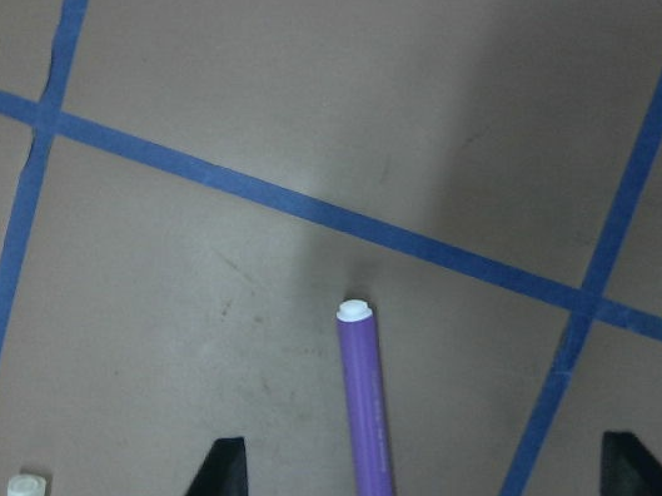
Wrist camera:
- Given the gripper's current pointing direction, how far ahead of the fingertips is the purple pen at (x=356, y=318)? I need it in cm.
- approximately 8.3 cm
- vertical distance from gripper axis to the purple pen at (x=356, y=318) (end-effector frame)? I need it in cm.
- up 1.5 cm
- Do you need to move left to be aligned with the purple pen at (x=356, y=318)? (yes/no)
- yes
